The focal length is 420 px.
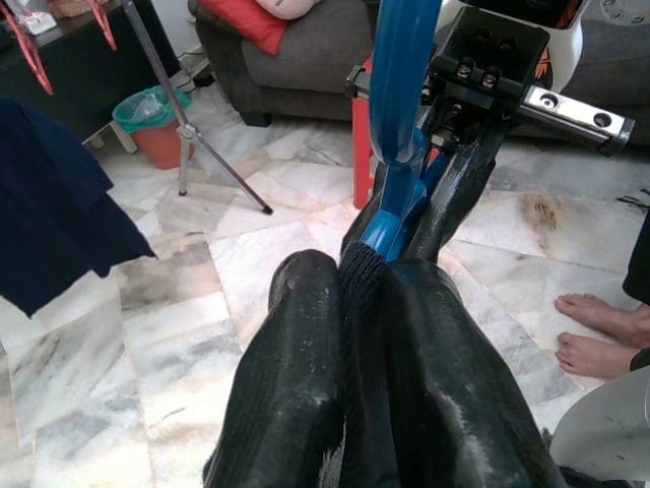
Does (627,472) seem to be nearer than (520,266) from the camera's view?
Yes

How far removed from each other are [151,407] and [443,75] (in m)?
1.103

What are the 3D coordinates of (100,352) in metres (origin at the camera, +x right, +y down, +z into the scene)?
(-0.654, 0.316, 1.162)

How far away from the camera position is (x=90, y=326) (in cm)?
123.2

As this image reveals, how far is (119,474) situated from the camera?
3.047ft

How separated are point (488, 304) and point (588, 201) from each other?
0.479 m

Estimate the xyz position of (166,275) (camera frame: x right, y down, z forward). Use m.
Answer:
(-0.528, 0.109, 1.321)

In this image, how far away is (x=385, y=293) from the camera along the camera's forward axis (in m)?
0.086

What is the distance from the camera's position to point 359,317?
8.9 cm

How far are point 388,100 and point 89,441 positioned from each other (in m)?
1.210

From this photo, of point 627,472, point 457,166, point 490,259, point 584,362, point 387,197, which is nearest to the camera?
point 387,197

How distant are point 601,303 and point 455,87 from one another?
40.22 inches

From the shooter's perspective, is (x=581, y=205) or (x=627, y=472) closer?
(x=627, y=472)

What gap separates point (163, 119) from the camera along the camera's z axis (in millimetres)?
1584

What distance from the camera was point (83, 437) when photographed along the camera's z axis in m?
1.002

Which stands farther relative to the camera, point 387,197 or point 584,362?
point 584,362

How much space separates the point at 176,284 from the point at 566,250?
113.9 centimetres

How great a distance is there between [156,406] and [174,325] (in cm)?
23.0

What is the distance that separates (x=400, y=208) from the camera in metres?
0.107

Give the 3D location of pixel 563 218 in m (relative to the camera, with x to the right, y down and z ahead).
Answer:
(0.673, -0.067, 1.184)

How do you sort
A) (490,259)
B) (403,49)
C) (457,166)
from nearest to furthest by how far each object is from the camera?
(403,49)
(457,166)
(490,259)

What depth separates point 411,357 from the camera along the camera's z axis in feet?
0.210

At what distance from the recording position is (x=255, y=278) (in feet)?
4.078
